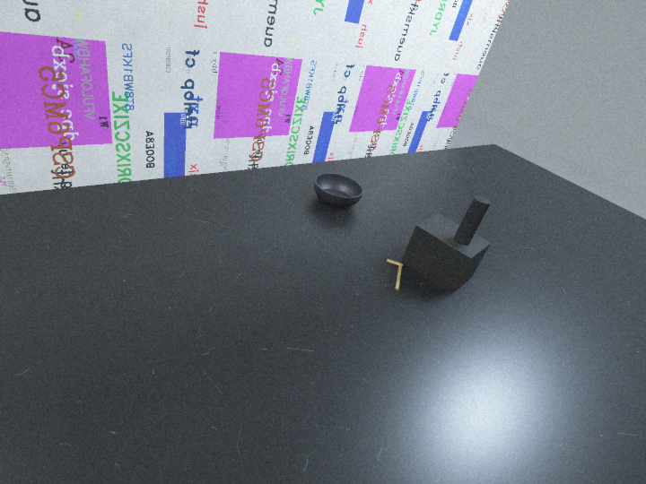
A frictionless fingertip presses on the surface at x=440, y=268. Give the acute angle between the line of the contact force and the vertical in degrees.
90 deg
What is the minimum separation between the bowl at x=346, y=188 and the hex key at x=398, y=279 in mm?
133 mm
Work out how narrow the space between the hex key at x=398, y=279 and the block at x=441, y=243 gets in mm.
10 mm
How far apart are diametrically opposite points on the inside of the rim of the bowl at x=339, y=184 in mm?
84 mm
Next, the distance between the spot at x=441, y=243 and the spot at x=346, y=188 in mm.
247 mm
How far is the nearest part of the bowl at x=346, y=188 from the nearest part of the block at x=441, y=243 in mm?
132 mm
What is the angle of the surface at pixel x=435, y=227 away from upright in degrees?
90 deg
